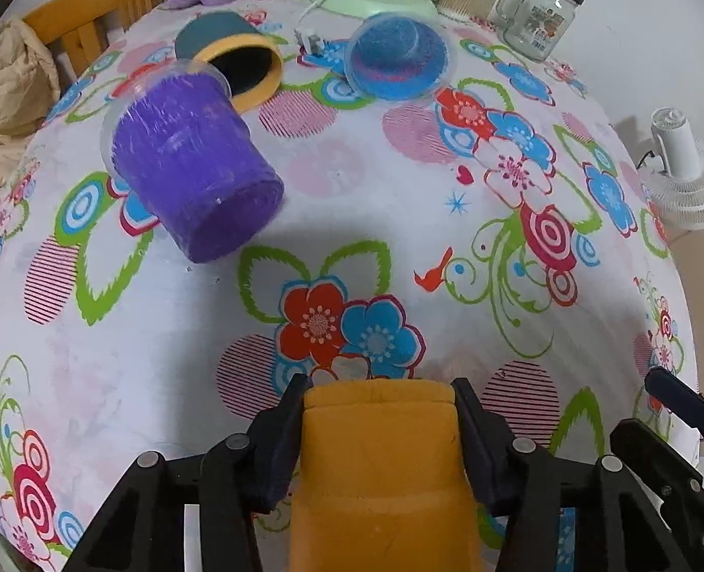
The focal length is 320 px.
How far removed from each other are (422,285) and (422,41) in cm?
20.5

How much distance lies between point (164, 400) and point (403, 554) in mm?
119

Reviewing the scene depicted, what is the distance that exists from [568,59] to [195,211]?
708mm

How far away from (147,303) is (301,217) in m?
0.093

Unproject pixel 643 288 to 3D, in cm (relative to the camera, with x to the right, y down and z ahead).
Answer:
(25.5, -0.2, 19.0)

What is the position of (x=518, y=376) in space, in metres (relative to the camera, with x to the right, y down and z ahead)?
(0.089, 0.048, 0.148)

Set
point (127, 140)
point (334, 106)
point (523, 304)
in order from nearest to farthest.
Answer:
point (127, 140) → point (523, 304) → point (334, 106)

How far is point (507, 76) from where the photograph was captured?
0.886ft

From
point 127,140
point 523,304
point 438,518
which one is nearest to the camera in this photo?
point 438,518

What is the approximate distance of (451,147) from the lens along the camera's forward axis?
0.201m

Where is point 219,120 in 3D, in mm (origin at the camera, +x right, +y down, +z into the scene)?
(-57, -69, 112)

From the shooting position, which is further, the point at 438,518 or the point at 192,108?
the point at 192,108

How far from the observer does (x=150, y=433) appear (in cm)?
11.4

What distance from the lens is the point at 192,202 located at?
0.106 m

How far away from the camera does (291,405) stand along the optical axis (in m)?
0.094

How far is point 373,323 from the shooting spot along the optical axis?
0.148 meters

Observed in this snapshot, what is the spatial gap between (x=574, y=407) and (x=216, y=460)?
18.7cm

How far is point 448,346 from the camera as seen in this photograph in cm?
14.9

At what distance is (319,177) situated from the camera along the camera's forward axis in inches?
6.88

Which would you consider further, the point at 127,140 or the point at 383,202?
the point at 383,202

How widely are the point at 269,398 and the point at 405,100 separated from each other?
22.4 centimetres

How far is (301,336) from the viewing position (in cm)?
14.2

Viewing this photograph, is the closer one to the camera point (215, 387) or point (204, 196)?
point (204, 196)
